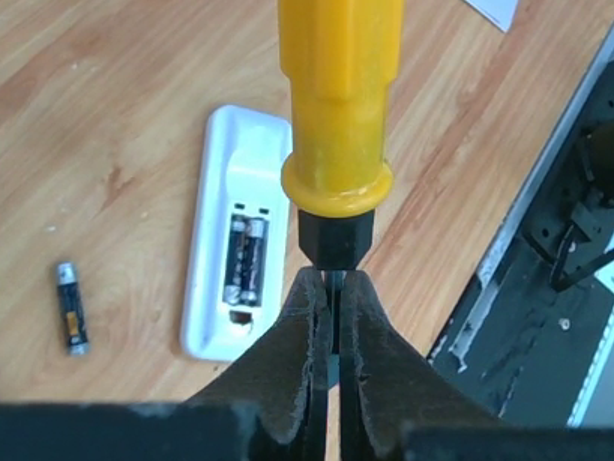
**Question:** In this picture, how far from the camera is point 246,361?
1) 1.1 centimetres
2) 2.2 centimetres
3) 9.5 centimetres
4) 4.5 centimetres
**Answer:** 3

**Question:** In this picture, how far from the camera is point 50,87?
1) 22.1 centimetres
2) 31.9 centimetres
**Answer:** 2

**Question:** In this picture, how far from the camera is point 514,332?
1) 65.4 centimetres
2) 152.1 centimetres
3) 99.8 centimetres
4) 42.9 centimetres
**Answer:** 4

